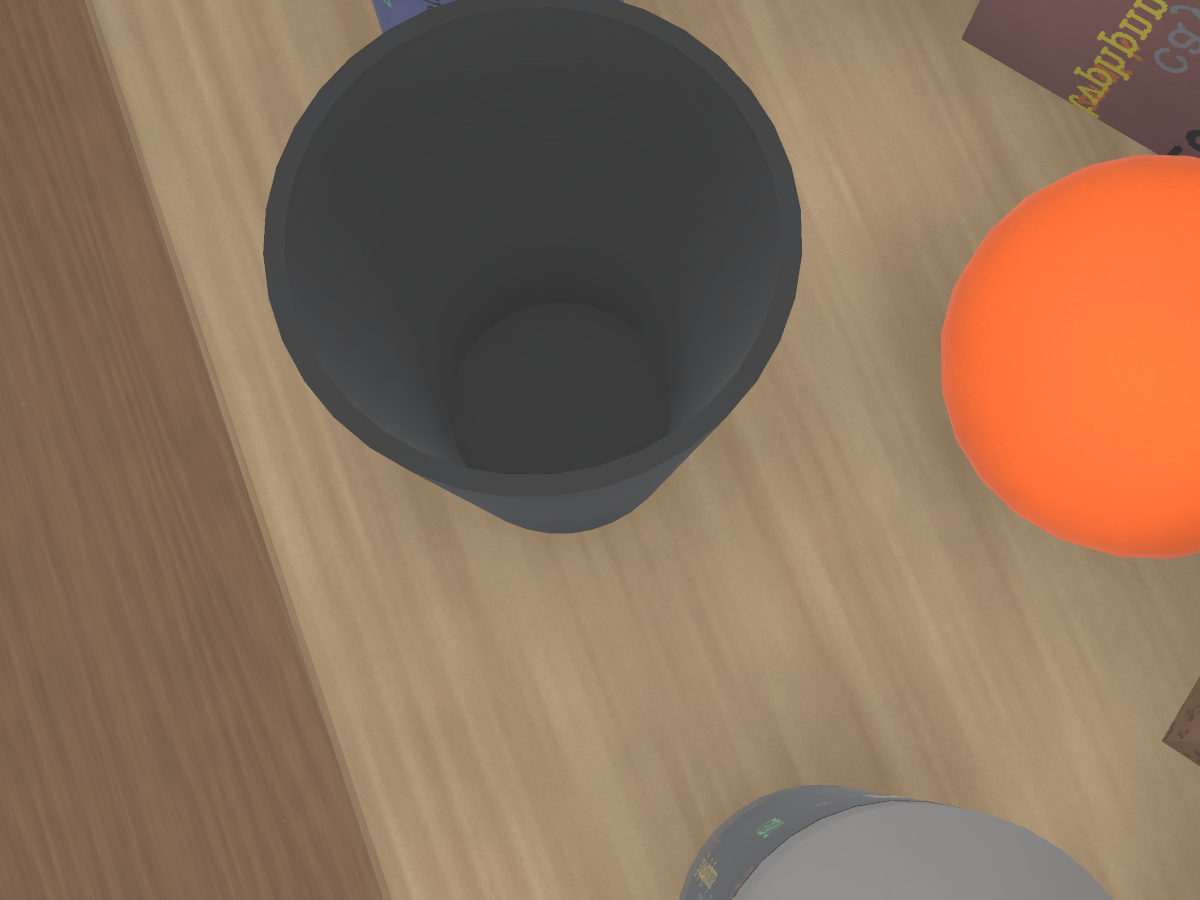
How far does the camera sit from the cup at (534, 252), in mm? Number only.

272

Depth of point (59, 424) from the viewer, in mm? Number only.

1165

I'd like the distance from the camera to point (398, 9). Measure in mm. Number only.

258

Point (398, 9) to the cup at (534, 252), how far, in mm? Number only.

53

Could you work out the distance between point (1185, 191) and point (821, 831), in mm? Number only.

131

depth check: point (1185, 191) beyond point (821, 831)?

Yes.

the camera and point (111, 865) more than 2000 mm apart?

No.

